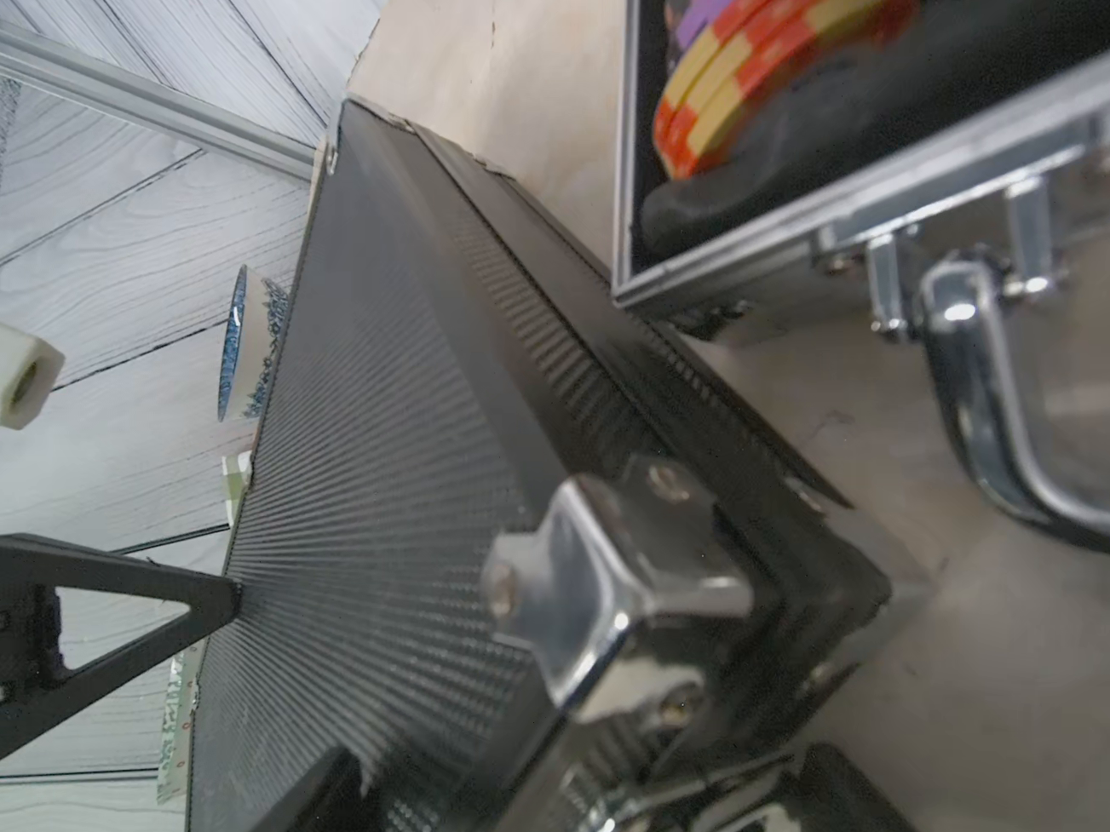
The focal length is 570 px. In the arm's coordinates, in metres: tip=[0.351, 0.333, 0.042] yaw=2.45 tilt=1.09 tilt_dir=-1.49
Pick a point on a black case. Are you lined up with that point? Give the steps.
Black case: pixel (470, 381)
Going straight down, the gripper lands at: (593, 746)
Offset right in the image ≈ 0.004 m
Offset up in the image ≈ 0.053 m
Image right, in the arm's axes = (cos(yaw), sin(yaw)) = (cos(2.45), sin(2.45)) = (-0.770, 0.638)
Image up, in the arm's axes = (-sin(yaw), cos(yaw)) = (-0.638, -0.770)
Move = offset right * image right + offset up * image up = 0.004 * (-0.770, 0.638) + 0.053 * (-0.638, -0.770) = (-0.037, -0.038) m
Target = tip + move = (0.351, 0.333) + (-0.037, -0.038) = (0.314, 0.295) m
Distance to move = sqrt((-0.037)^2 + (-0.038)^2) = 0.053 m
Lined up (within 0.02 m)? 0.053 >= 0.02, so no
